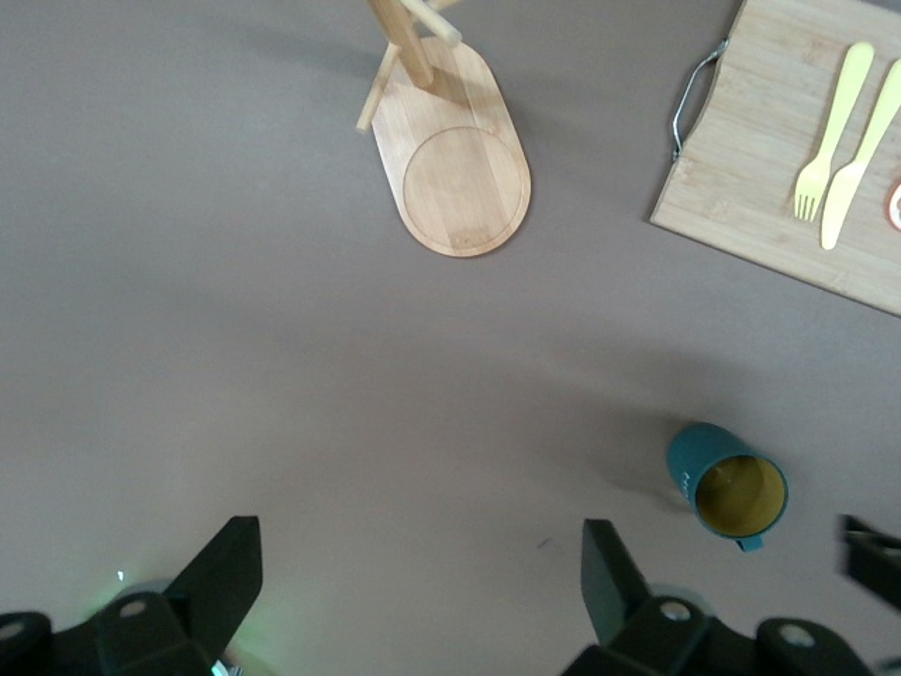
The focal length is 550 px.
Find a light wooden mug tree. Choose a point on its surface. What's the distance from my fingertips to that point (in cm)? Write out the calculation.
Where the fingertips would meet: pixel (420, 550), depth ≈ 16.4 cm
Light wooden mug tree: pixel (437, 113), depth ≈ 54.2 cm
Ahead = object depth − fingertip depth = 54.2 − 16.4 = 37.8 cm
Right of the fingertips ≈ -0.7 cm
Down from the fingertips ≈ -29.2 cm
Total distance = √(ahead² + right² + down²) = √(37.8² + (-0.7)² + (-29.2)²) = 47.8 cm
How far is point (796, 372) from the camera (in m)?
0.550
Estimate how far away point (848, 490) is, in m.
0.562
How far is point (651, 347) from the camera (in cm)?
56.2
